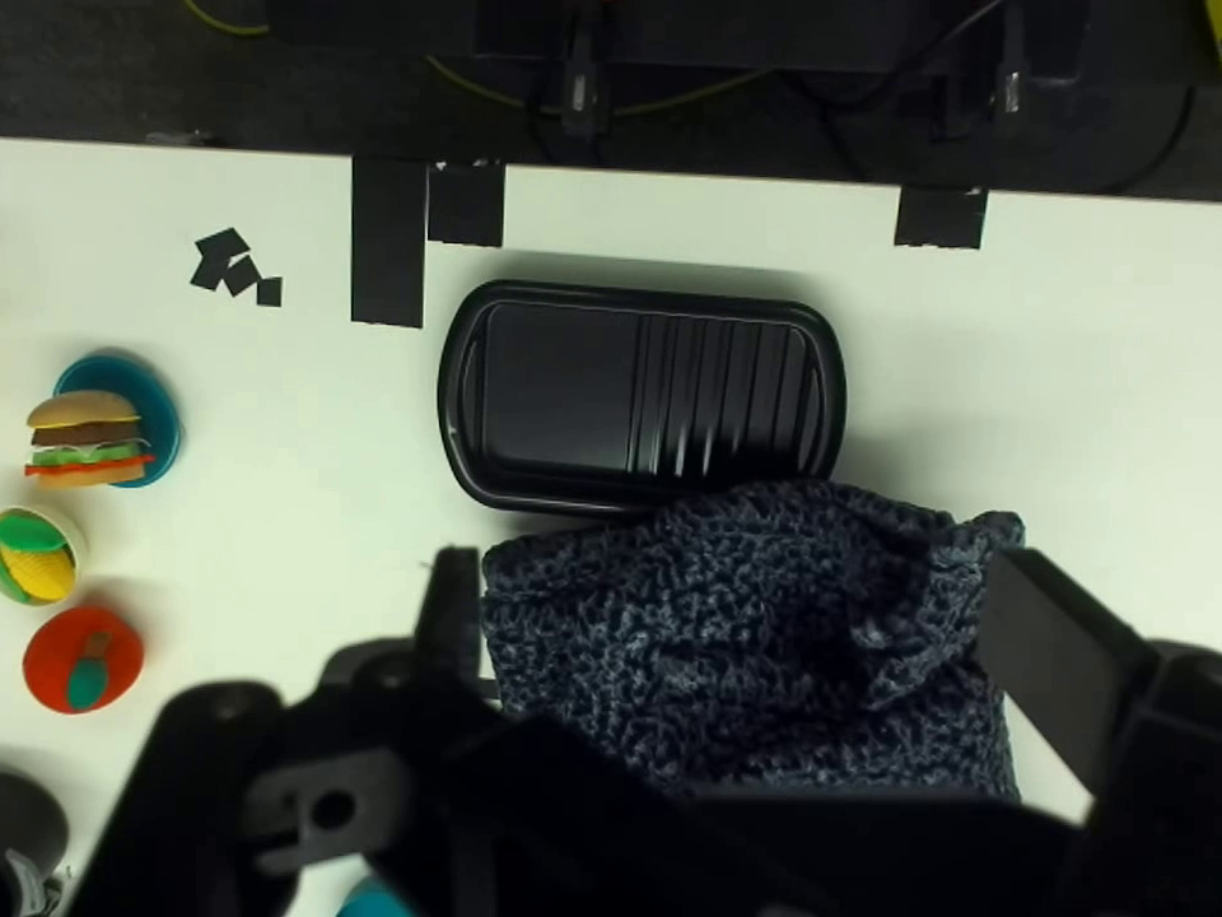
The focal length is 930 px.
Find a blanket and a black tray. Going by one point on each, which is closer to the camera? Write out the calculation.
Blanket: pixel (671, 637), depth ≈ 55.8 cm
Black tray: pixel (555, 382), depth ≈ 62.3 cm
Compare the depths: 55.8 < 62.3
Answer: blanket
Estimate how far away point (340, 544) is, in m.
0.704
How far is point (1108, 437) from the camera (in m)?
0.587
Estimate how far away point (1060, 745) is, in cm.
13.5
